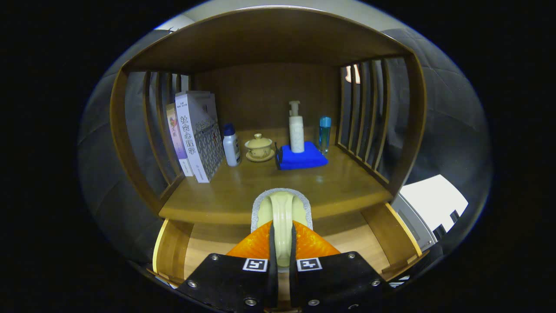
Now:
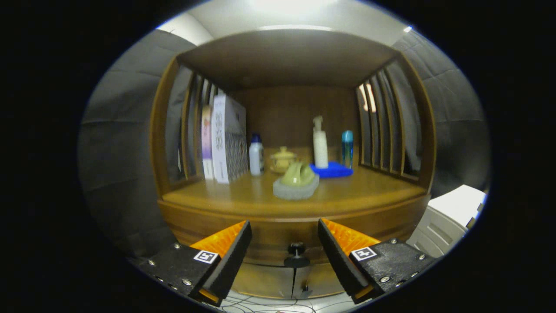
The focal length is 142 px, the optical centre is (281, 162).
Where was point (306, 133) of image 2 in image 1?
[282, 113]
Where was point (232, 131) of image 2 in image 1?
[202, 128]
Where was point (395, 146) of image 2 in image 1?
[374, 142]
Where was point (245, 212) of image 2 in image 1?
[233, 222]
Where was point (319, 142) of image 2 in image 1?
[296, 127]
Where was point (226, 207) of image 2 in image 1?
[216, 217]
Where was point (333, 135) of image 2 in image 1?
[310, 112]
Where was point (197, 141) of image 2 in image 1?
[167, 140]
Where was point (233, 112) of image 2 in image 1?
[199, 107]
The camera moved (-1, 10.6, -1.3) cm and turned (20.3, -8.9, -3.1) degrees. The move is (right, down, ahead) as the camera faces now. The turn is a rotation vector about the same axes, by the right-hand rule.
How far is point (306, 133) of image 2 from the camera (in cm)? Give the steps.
In image 1: (282, 113)
Lens distortion: too large to triangulate
Depth ≈ 50.6 cm
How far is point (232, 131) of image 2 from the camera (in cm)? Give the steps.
In image 1: (202, 128)
Lens distortion: too large to triangulate
Depth ≈ 35.8 cm
